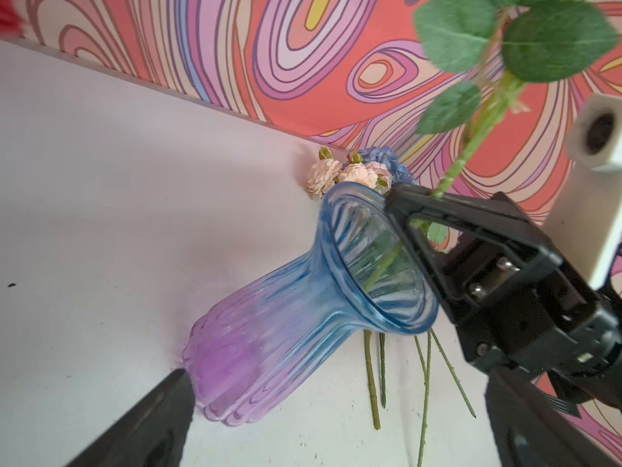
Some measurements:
Cutting away the image from the bottom up, is the green leaf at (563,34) gone before the vase?

No.

Put a dot at the midpoint of the vase and the green leaf: is the vase to the dot's right or left?

Left.

A helper must lay a rope straight from the camera to one object. Which requires the shortest rope, the vase or the green leaf?

The green leaf.

Which would a lidar pulse from the camera bounce back from later: the green leaf or the vase?

The vase.

Discarding the one that sits lower in the picture, which of the vase or the green leaf is kept?

The green leaf.

If the photo were cut vertically halfway between the green leaf and the vase, would the vase be on the right or left piece?

Left.

